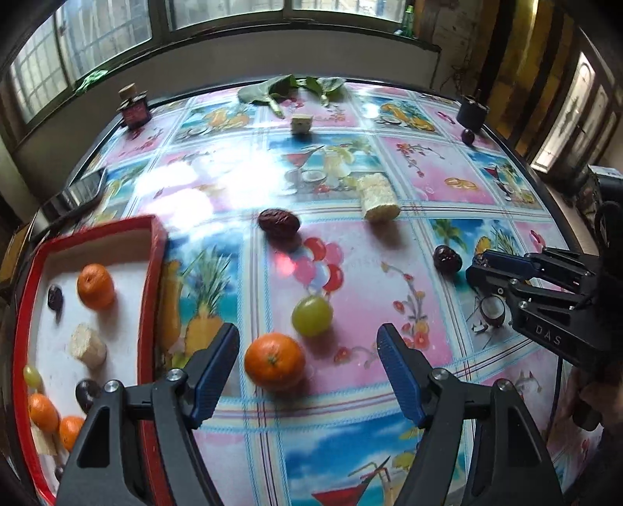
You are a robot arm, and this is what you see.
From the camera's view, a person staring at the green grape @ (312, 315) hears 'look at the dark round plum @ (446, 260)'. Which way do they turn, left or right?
Right
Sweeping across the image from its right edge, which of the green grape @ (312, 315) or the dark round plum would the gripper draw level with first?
The dark round plum
